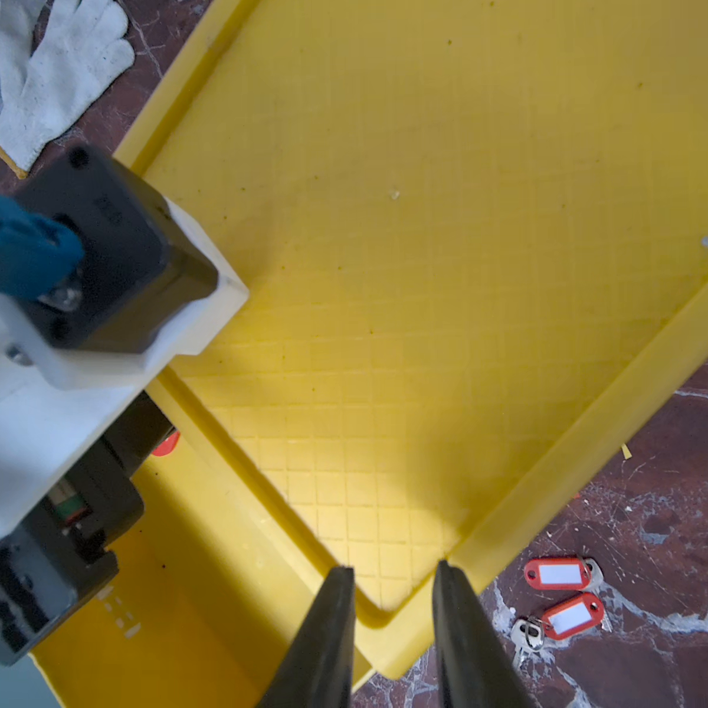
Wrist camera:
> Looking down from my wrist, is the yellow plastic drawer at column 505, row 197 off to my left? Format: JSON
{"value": false}
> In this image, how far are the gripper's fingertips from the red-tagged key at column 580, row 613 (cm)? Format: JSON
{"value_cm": 29.4}
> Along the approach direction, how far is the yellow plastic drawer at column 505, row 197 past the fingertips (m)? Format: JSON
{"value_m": 0.060}
